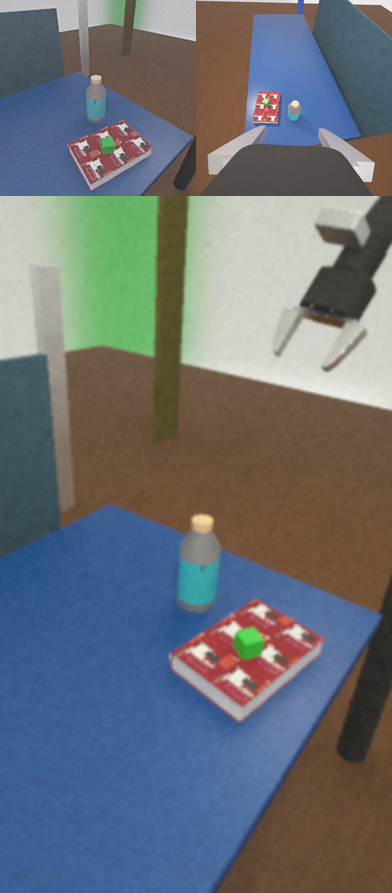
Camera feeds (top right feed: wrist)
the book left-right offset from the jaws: Left: 5.7 inches.
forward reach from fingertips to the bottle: 10.8 inches.
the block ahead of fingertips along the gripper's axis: 14.1 inches.
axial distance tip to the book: 14.1 inches.
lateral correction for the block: Left.
